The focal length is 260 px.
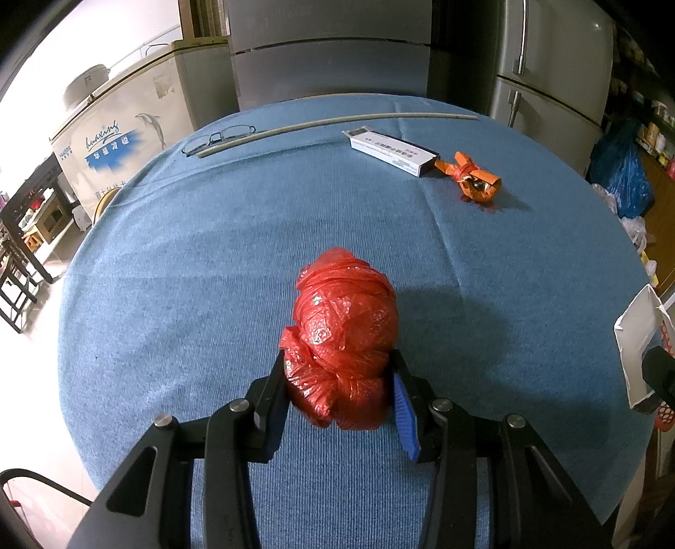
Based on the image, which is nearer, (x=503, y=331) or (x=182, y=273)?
(x=503, y=331)

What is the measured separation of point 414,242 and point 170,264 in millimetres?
202

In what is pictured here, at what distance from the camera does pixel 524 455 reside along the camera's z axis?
1.87 inches

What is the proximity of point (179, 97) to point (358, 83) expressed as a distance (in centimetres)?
63.9

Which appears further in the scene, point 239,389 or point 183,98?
point 183,98

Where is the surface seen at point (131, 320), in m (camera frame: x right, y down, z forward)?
(-0.163, 0.024, 0.157)

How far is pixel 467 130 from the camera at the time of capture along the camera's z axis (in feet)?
1.198

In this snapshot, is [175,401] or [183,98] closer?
[175,401]

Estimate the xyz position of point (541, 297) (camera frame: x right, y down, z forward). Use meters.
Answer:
(0.157, 0.006, 0.154)

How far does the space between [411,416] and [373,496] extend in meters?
0.062

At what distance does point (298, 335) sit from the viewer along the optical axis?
4.19 inches

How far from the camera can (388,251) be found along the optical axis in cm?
18.5

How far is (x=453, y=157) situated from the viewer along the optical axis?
28.5cm

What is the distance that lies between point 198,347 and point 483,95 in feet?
3.427

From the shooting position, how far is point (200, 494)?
9.4 cm

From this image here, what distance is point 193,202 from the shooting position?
0.244 meters

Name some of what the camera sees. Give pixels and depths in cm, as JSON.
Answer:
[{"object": "flat white cardboard box", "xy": [390, 151], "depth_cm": 25.4}, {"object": "wadded bag", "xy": [344, 338], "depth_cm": 9.7}, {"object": "blue tabletop", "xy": [211, 254], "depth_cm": 19.3}]

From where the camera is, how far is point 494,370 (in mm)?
128
